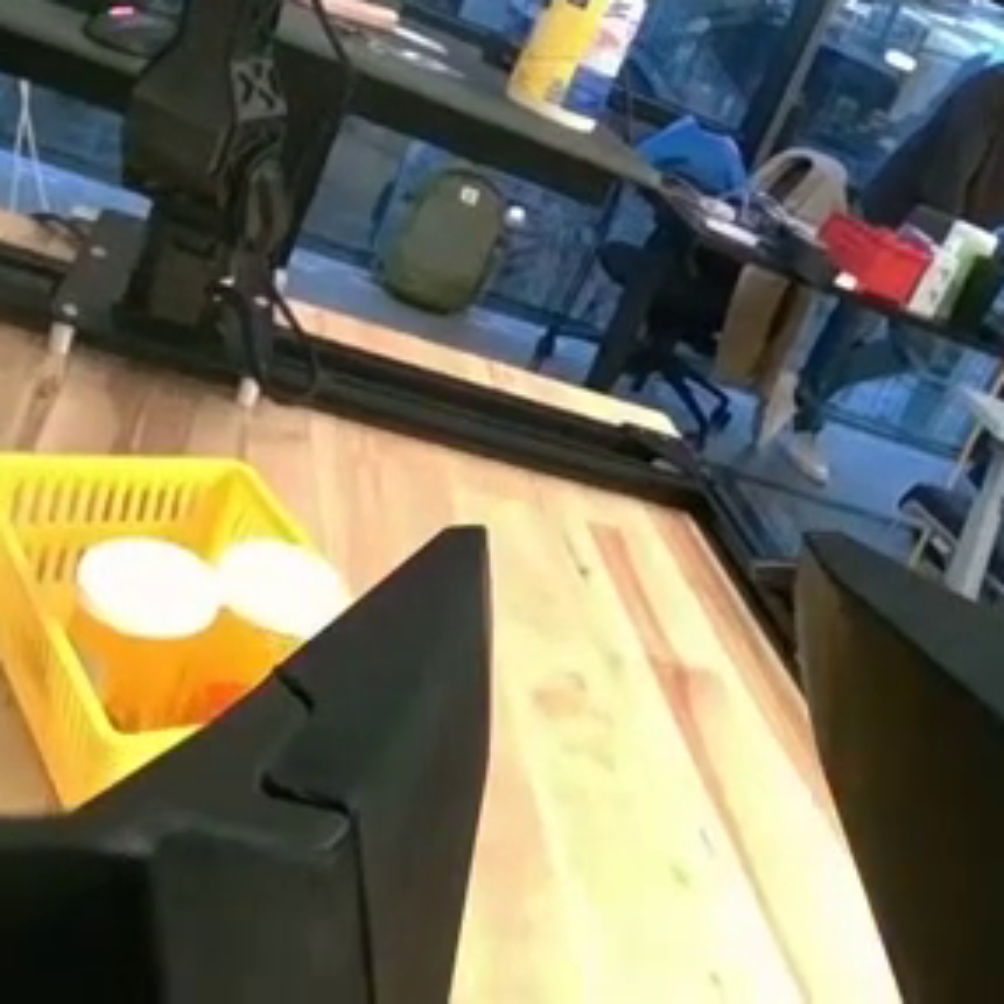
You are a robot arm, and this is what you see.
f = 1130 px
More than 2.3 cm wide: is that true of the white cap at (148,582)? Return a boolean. True
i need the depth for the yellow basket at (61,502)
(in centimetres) 42.7 cm
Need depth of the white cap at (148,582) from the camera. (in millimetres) 358 mm
